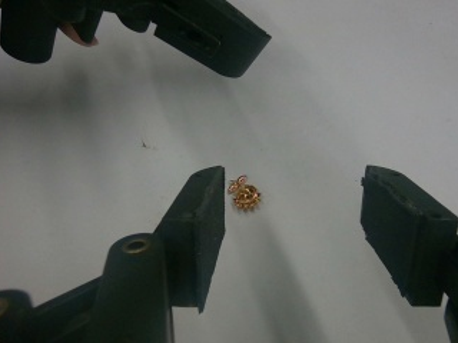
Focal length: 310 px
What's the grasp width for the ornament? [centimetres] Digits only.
1.4
